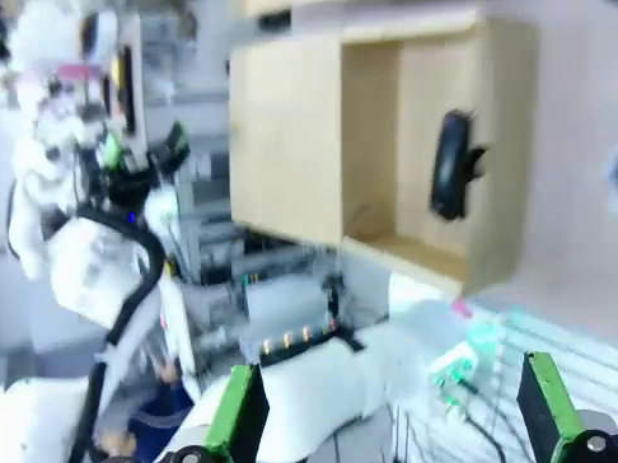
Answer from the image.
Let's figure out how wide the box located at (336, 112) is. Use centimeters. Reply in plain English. Width-wise, the box located at (336, 112) comes in at 23.8 centimeters.
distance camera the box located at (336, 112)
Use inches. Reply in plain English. The camera is separated from the box located at (336, 112) by 19.1 inches.
